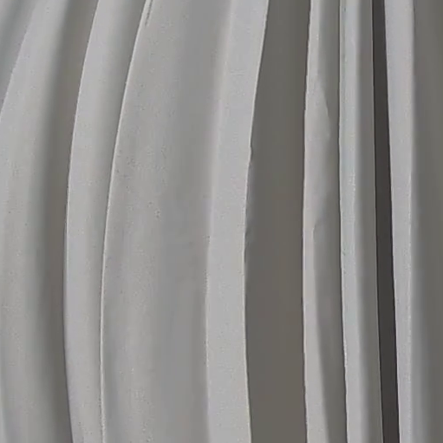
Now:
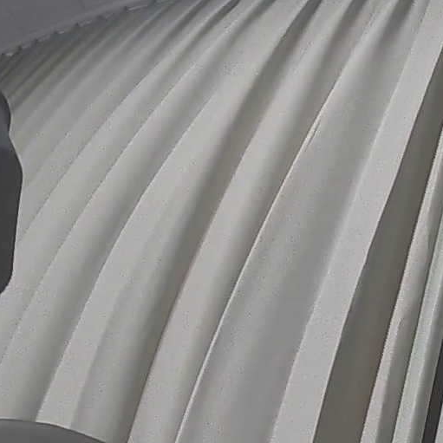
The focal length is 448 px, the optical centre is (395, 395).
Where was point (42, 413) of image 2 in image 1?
out of view
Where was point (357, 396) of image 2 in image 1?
[288, 338]
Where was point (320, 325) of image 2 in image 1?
[221, 255]
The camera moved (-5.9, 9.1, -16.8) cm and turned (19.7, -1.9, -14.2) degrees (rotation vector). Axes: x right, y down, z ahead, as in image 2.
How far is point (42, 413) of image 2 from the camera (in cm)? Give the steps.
Match in image 1: out of view, so can't triangulate
Depth by eye ≈ 89.4 cm
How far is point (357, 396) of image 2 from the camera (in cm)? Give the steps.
Match in image 1: (288, 338)
Lens distortion: small
Without the rotation = (288, 338) rotated by (-19.7, 1.9, 14.2) degrees = (301, 469)
Shift in y = 469 − 396 = 73 px
Pixels from centre = 469 − 395 = 74 px
Depth = (focal length × move down − pixels from centre × move ahead) / shift = (448 × 9.1 − 74 × (-16.8)) / 73 = (4076.8 − (-1243.2)) / 73 = 5320 / 73 = 72.9 cm
